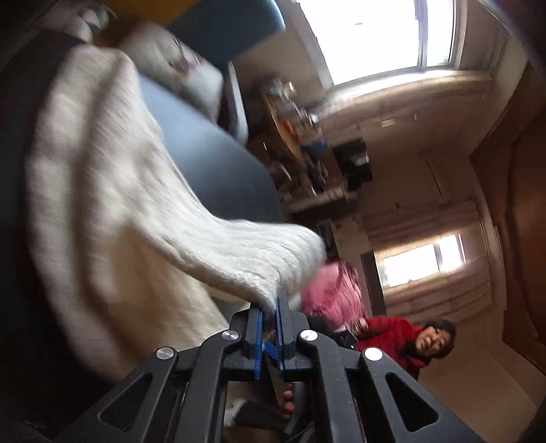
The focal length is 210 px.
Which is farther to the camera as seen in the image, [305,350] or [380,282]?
[380,282]

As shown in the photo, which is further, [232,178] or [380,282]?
[380,282]

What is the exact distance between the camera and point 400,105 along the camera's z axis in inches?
46.86

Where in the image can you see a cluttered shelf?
(299, 143)

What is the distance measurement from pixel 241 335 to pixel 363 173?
2558 mm

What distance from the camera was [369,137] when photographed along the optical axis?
5.806 feet

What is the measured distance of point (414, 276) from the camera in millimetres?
2295

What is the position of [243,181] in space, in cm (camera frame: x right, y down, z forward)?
(-5.6, -12.3, 45.7)

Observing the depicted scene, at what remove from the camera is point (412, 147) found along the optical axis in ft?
6.758

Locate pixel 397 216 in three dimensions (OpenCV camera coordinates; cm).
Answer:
(167.4, -26.1, 238.3)

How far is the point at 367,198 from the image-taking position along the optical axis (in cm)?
252.8

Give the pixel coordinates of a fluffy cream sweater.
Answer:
[113,204]

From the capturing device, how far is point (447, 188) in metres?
2.019

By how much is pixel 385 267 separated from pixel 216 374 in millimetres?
2905

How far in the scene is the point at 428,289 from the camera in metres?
2.183

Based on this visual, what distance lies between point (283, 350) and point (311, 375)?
15 millimetres

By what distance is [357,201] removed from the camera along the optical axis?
101.70 inches

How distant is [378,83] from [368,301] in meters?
2.519

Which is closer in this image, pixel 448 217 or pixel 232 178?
pixel 232 178

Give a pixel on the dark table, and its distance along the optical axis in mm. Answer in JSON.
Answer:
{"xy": [212, 159], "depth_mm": 365}
